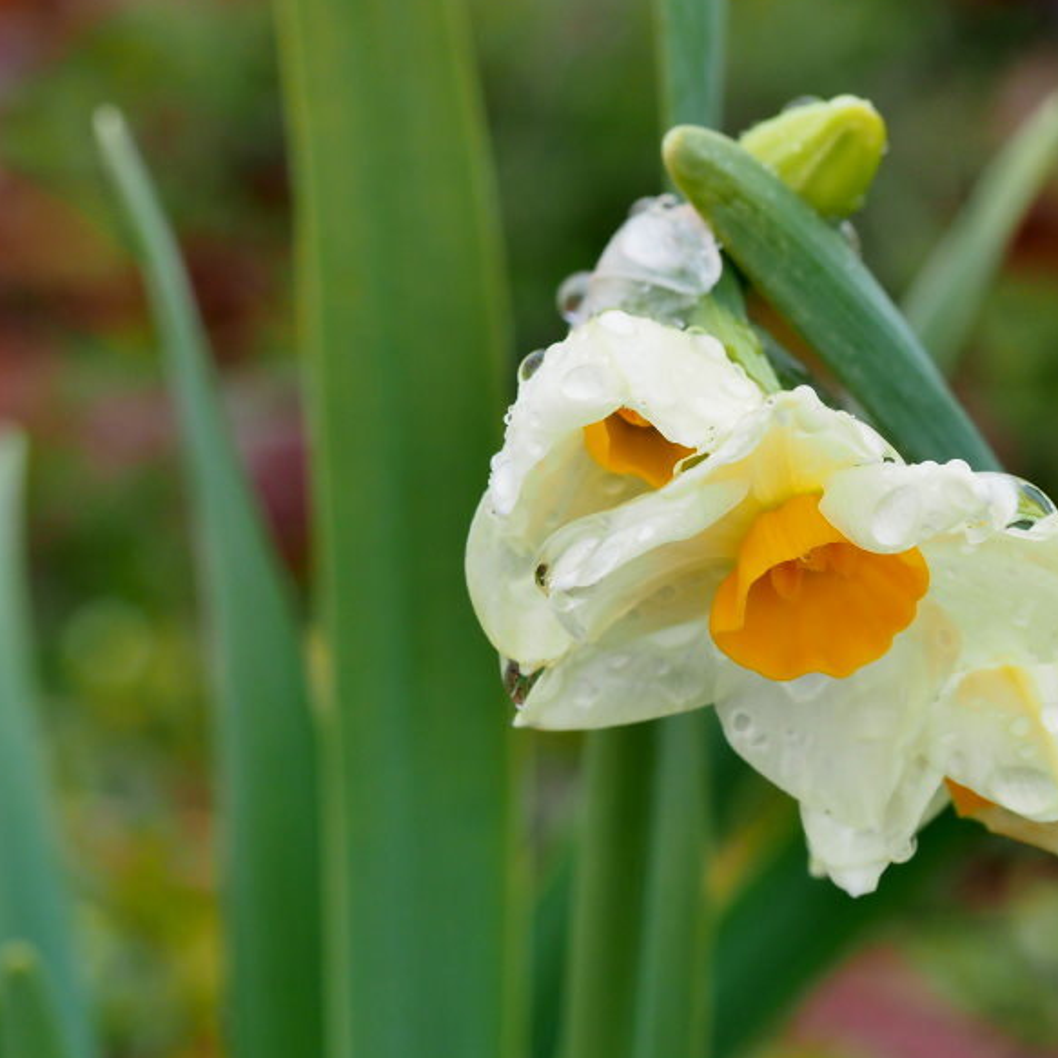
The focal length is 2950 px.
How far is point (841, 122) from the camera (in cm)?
25.3
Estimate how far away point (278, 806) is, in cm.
35.7
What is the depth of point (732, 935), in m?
0.353
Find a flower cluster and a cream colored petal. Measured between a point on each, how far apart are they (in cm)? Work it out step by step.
Flower cluster: at (801, 603), depth ≈ 23.5 cm
Cream colored petal: at (846, 752), depth ≈ 23.8 cm
Offset in the image plane ≈ 1.3 cm
Depth offset = 23.8 - 23.5 = 0.3 cm
Distance = √(offset in the image plane² + depth offset²) = √(1.3² + 0.3²) = 1.3 cm
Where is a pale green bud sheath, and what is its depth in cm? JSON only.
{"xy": [822, 151], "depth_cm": 25.4}
